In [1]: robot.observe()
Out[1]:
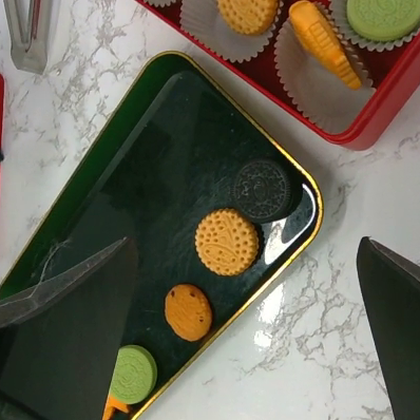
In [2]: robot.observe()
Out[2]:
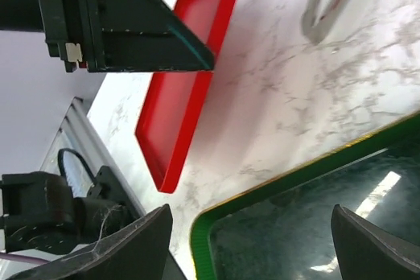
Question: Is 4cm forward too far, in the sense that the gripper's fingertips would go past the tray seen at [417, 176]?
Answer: Nope

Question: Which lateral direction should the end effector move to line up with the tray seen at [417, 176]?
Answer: right

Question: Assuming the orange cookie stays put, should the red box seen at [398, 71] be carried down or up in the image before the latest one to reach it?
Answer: down

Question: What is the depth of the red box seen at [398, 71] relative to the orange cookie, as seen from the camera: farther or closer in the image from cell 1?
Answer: closer

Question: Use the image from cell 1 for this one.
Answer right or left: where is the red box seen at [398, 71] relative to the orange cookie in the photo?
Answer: right

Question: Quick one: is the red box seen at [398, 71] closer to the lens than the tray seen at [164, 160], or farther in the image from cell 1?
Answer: closer

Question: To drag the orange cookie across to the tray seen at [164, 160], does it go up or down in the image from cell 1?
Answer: up

